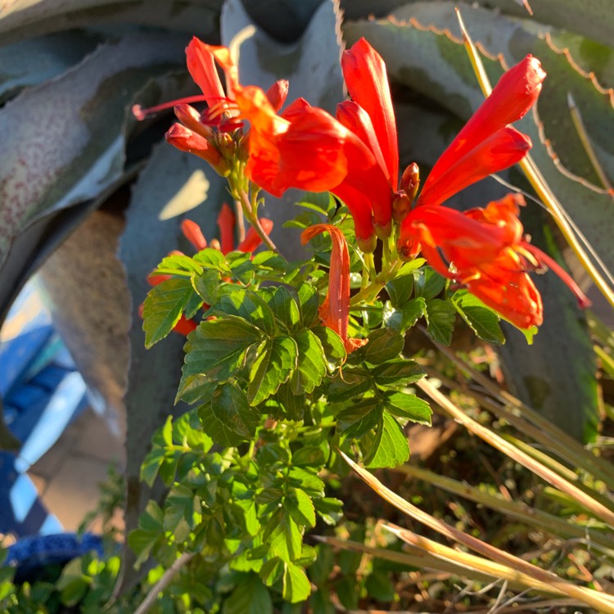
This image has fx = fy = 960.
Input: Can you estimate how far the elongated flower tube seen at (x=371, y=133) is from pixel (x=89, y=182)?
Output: 20.0 cm
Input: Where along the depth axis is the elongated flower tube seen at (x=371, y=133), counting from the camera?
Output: 23.3 cm
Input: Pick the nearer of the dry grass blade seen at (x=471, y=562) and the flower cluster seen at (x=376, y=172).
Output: the flower cluster
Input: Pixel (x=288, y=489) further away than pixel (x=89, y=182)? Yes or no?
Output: no
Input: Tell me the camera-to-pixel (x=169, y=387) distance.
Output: 37.3 cm
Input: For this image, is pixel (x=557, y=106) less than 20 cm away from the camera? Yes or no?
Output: no
